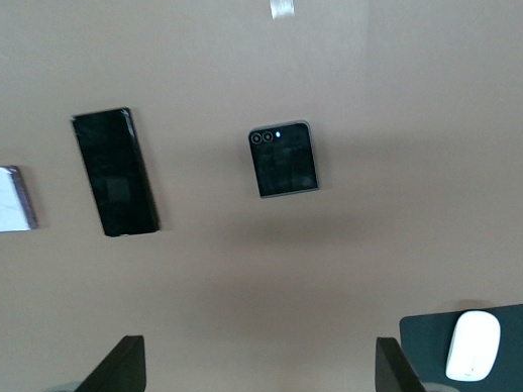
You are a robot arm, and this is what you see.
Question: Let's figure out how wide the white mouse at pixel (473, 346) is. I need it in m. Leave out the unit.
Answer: 0.062

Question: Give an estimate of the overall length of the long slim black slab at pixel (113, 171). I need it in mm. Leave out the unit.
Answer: 158

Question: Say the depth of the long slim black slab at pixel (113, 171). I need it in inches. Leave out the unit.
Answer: 18.9

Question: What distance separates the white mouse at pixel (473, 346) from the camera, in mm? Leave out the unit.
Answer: 512

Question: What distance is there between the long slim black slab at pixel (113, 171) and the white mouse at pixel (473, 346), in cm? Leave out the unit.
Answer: 51.4

